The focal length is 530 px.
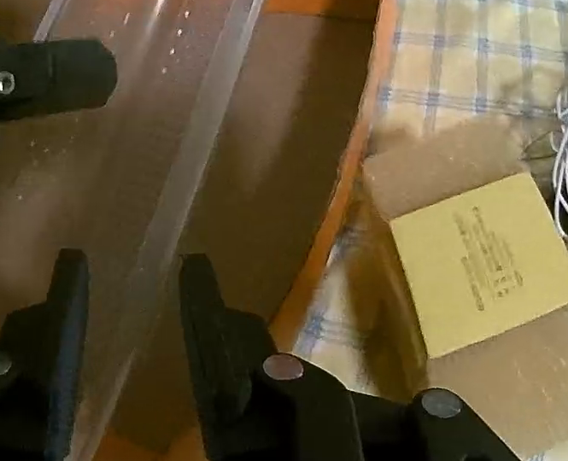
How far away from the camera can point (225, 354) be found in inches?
3.43

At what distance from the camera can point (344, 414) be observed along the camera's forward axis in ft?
0.248

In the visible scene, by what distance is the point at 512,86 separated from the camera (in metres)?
0.285

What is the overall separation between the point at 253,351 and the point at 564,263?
12.0cm

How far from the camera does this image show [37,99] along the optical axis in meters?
0.118

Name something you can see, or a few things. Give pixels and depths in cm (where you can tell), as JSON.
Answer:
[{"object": "orange box", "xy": [323, 109], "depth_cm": 29.4}, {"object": "tray", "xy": [143, 75]}, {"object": "checked tablecloth", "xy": [485, 41], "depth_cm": 30.4}, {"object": "yellow-labelled cardboard packet", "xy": [485, 254], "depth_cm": 16.4}]

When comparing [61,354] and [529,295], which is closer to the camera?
[61,354]

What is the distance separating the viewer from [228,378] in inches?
3.23

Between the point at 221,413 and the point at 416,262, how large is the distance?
0.106m

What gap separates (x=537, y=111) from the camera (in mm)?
272

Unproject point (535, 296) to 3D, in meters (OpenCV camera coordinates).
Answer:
(0.083, 0.024, 0.155)

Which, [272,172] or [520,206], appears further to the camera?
[272,172]

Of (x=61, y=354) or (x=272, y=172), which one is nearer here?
(x=61, y=354)

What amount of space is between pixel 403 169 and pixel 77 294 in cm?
12.8

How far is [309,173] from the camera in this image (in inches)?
10.87

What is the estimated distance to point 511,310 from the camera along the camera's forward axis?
0.508 ft

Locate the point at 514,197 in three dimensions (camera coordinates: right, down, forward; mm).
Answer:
(82, -7, 171)

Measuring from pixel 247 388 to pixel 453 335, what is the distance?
9.5 centimetres
